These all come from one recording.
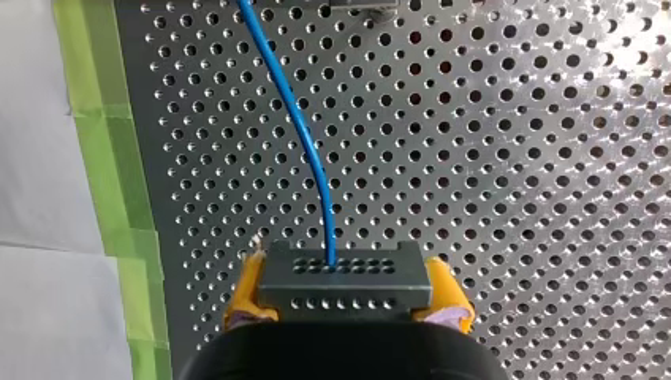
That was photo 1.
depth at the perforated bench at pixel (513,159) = 334 millimetres
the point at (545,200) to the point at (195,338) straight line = 312 millimetres
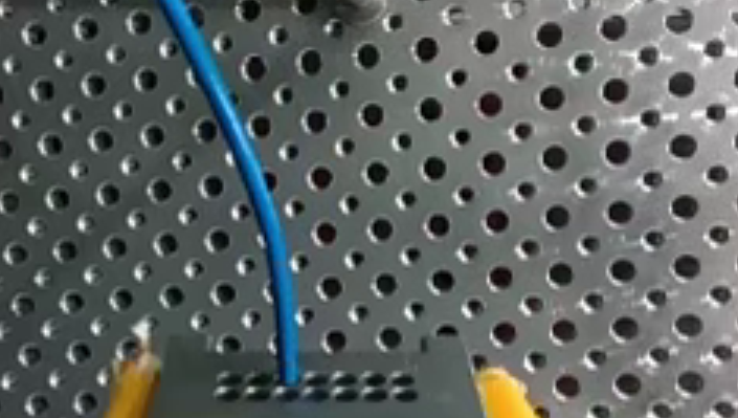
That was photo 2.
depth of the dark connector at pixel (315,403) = 113 millimetres
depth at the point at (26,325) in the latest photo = 355 millimetres
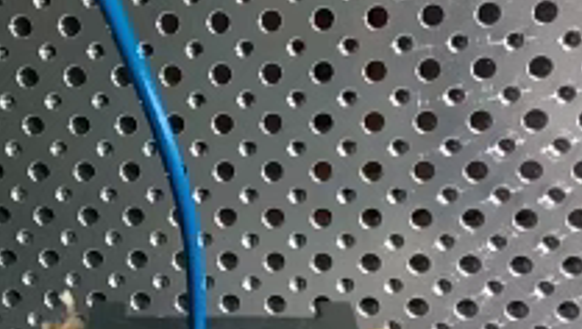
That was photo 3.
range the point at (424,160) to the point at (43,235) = 166 millimetres
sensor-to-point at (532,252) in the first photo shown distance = 352 millimetres
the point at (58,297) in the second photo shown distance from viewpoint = 352 millimetres
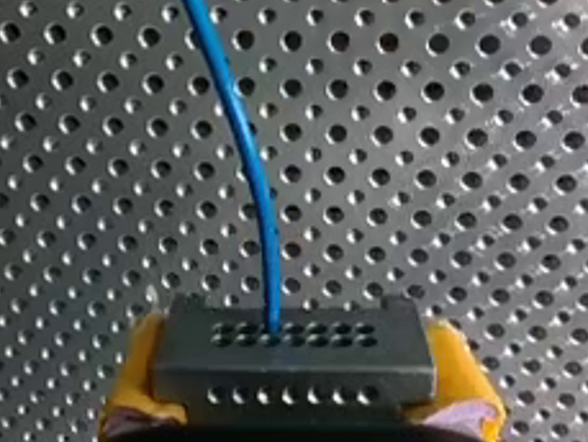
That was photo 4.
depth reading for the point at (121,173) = 360 millimetres
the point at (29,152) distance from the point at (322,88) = 139 millimetres
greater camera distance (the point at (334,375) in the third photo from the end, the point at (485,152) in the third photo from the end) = The point at (485,152) in the third photo from the end
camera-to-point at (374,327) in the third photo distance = 364 millimetres
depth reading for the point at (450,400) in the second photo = 114 millimetres
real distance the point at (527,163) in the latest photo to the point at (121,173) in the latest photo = 183 millimetres
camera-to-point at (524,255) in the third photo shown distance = 352 millimetres
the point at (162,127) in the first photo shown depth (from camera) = 368 millimetres
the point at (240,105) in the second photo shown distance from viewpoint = 335 millimetres
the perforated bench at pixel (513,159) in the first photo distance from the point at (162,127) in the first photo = 262 millimetres
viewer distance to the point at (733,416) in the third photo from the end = 329 millimetres
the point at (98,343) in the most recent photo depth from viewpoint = 409 millimetres
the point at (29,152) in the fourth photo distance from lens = 356 millimetres
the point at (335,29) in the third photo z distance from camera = 329 millimetres
